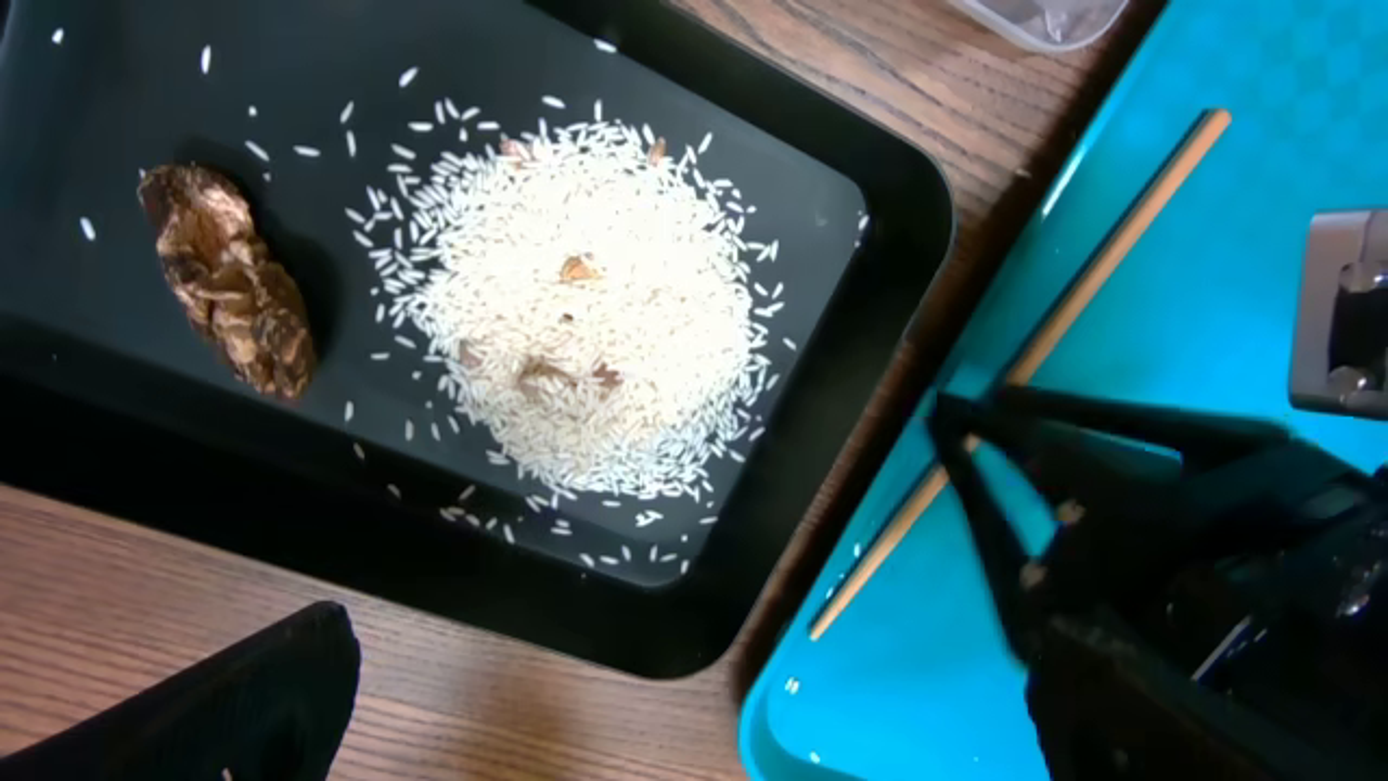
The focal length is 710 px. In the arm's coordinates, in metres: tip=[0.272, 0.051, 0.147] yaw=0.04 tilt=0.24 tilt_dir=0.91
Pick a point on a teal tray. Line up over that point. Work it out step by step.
Teal tray: pixel (883, 701)
Spot straight below the gripper: (627, 374)
Offset right in the image ≈ 0.107 m
Offset up in the image ≈ -0.150 m
Image right, in the arm's axes = (cos(yaw), sin(yaw)) = (cos(0.04), sin(0.04)) = (0.999, 0.040)
Image up, in the arm's axes = (-sin(yaw), cos(yaw)) = (-0.040, 0.999)
Move = offset right × image right + offset up × image up = 0.107 × (0.999, 0.040) + (-0.150) × (-0.040, 0.999) = (0.113, -0.146) m
Target = tip + move = (0.272, 0.051) + (0.113, -0.146) = (0.385, -0.095) m
Length of the move = √(0.113² + (-0.146)²) = 0.185 m
Lined up before moving (within 0.02 m)? 0.185 ≥ 0.02, so no
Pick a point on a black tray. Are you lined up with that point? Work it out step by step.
Black tray: pixel (142, 437)
Spot straight below the gripper: (627, 374)
Offset right in the image ≈ -0.152 m
Offset up in the image ≈ -0.016 m
Image right, in the arm's axes = (cos(yaw), sin(yaw)) = (cos(0.04), sin(0.04)) = (0.999, 0.040)
Image up, in the arm's axes = (-sin(yaw), cos(yaw)) = (-0.040, 0.999)
Move = offset right × image right + offset up × image up = -0.152 × (0.999, 0.040) + (-0.016) × (-0.040, 0.999) = (-0.151, -0.022) m
Target = tip + move = (0.272, 0.051) + (-0.151, -0.022) = (0.121, 0.029) m
Length of the move = √((-0.151)² + (-0.022)²) = 0.153 m
Lined up (within 0.02 m)? 0.153 ≥ 0.02, so no
